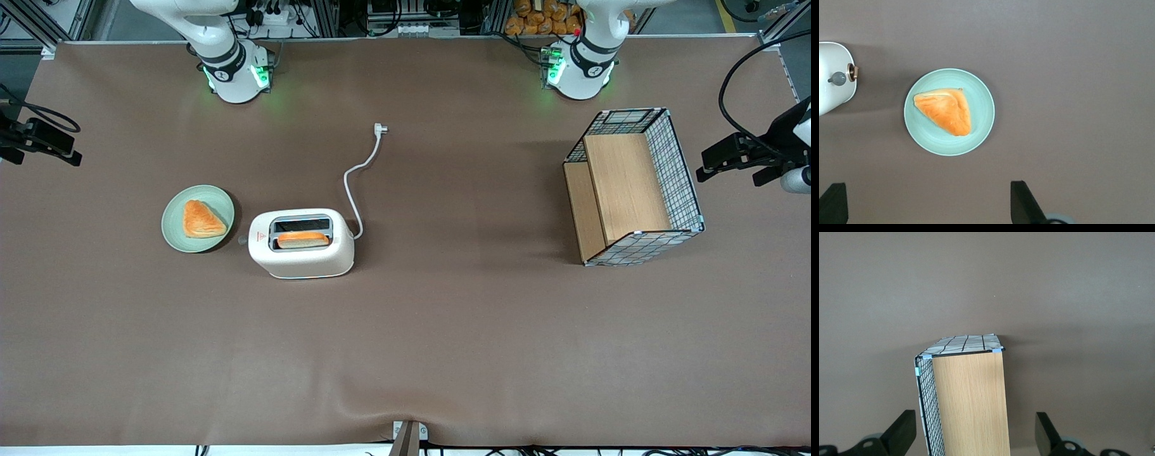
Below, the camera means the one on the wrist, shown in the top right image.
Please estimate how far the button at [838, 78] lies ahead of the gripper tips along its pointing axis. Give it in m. Around 0.32 metres to go.
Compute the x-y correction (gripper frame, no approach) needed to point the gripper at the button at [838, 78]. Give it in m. Move 0.18 metres left and 0.02 metres up to align with the button at [838, 78].
